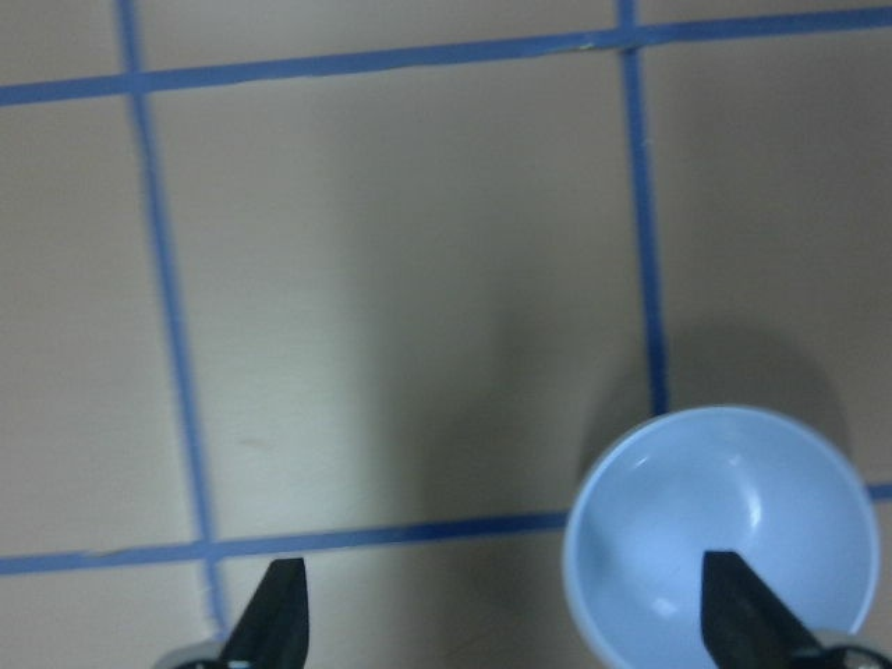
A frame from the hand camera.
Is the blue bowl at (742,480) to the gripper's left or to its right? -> right
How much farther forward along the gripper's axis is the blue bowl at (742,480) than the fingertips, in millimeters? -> 155 mm
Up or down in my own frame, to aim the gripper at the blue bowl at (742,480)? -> down
